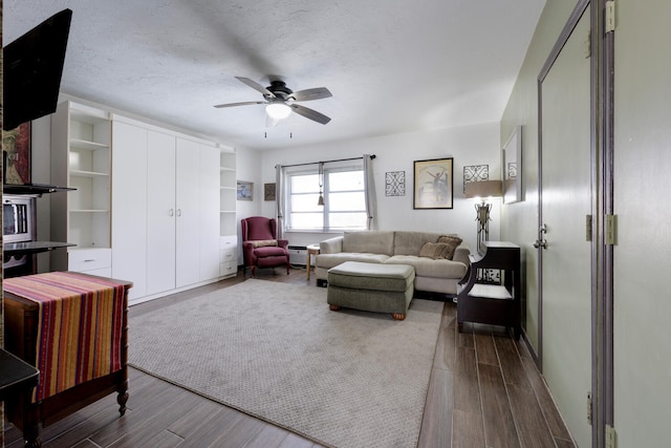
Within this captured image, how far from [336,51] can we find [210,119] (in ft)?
8.08

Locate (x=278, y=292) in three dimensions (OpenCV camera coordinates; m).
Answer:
(-0.79, 0.94, 4.00)

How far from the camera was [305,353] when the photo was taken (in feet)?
7.39

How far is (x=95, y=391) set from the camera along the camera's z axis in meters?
1.51

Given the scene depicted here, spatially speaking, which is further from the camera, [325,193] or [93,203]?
[325,193]

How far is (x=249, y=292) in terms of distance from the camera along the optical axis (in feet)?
13.1

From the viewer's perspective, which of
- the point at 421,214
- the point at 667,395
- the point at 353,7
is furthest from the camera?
the point at 421,214

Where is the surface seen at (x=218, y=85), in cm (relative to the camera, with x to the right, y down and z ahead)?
(-126, -149, 311)

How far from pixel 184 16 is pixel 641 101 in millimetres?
2586

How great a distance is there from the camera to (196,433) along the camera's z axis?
1.45 metres

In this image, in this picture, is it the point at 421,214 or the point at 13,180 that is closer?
the point at 13,180

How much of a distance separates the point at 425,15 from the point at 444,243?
2841mm

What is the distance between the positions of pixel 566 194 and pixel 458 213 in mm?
3198

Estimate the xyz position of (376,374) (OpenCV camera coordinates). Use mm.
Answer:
(282, 1020, 1964)

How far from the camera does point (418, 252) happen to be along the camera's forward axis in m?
4.50

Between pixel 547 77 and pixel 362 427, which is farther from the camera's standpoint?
pixel 547 77

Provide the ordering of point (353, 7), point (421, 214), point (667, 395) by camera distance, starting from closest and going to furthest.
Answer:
point (667, 395), point (353, 7), point (421, 214)

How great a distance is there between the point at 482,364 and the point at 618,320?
4.11 ft

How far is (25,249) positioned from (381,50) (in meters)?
3.33

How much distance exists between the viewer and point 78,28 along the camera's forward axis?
2.18 m

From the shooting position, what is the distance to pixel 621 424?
39.8 inches

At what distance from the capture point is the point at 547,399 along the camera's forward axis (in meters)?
1.70

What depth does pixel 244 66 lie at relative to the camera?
107 inches
